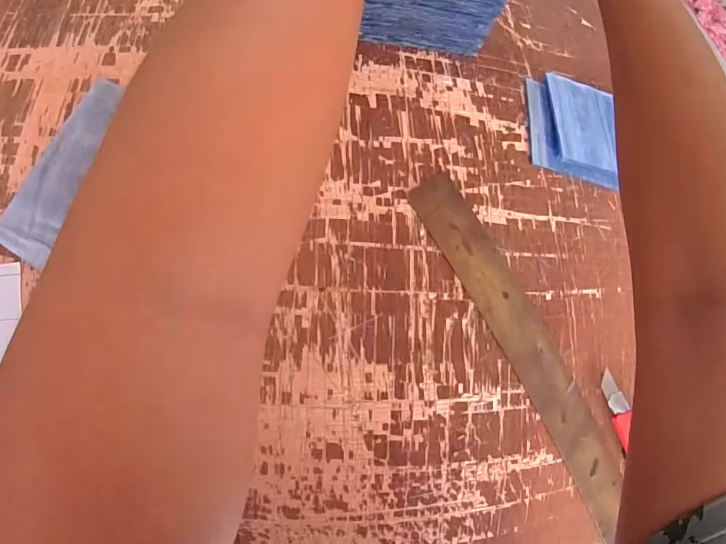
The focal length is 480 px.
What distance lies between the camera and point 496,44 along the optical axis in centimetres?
47.4

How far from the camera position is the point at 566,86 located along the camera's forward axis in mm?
456

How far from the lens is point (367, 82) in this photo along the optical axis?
413mm

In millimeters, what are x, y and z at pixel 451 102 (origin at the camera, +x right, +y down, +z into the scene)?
(89, -160, 432)

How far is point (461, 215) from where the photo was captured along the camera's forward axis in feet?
1.320

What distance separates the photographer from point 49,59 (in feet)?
1.108

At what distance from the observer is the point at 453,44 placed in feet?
1.442

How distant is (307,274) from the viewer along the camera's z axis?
14.01 inches

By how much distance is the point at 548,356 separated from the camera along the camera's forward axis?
391 millimetres

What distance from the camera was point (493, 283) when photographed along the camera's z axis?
0.393m
